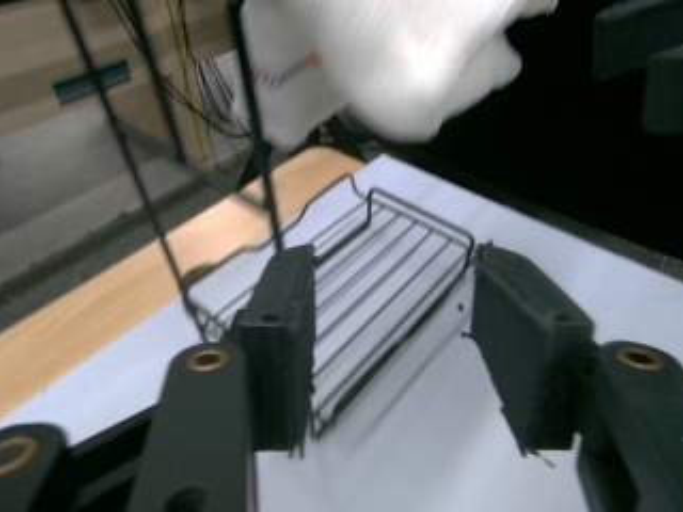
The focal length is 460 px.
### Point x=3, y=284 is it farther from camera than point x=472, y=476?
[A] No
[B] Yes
[B]

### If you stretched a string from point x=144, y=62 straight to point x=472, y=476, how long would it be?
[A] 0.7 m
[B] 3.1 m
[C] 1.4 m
[C]

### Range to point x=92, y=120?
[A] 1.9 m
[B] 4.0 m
[A]

